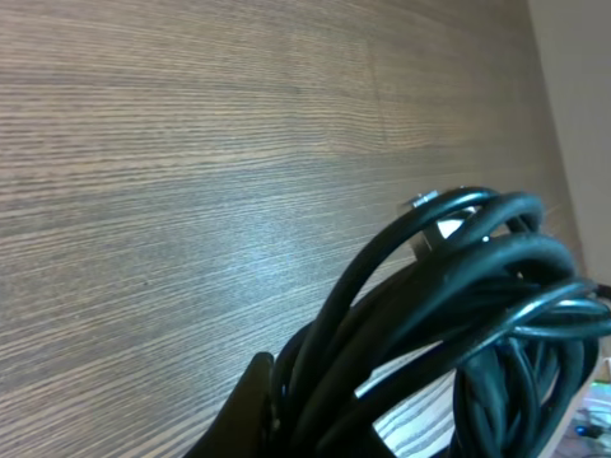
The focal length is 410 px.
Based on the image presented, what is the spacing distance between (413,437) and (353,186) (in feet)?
0.687

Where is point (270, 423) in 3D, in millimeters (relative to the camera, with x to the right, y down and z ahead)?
(-6, 35, 75)

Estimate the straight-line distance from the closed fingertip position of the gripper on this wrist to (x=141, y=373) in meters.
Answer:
0.139

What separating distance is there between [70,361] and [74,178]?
8.5cm

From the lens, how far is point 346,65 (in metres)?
0.343

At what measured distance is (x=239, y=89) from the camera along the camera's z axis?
267 millimetres

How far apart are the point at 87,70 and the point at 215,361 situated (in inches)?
6.62

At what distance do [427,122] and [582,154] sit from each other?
1.340 feet

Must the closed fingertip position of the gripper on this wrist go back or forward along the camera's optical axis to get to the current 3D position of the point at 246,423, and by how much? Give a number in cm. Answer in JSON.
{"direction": "back", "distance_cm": 3.3}

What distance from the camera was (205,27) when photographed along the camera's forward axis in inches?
10.08

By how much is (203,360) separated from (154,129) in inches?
5.12

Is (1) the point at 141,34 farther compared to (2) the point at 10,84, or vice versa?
(1) the point at 141,34

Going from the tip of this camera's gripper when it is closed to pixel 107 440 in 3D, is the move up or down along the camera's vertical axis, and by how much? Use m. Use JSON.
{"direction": "down", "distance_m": 0.065}

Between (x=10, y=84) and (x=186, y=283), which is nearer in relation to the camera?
(x=10, y=84)

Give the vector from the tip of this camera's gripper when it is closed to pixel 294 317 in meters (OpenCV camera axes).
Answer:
(-0.004, 0.024, 0.176)

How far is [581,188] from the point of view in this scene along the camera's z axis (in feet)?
2.214

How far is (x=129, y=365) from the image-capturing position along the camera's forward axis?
7.87 inches

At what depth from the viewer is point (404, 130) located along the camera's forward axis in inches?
15.16

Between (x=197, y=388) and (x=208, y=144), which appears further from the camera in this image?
(x=208, y=144)

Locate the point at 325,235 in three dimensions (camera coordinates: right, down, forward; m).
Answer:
(0.014, 0.005, 0.300)

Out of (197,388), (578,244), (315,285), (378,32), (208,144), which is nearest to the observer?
(197,388)

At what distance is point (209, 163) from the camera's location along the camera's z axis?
245 millimetres

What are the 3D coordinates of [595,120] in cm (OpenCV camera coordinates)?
(45.0, -16.9, 64.4)

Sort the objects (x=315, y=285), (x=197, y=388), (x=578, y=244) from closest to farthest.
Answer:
(x=197, y=388) < (x=315, y=285) < (x=578, y=244)

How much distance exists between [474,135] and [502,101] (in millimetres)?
110

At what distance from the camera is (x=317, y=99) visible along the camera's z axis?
31.4 centimetres

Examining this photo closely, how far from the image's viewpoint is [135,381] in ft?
0.658
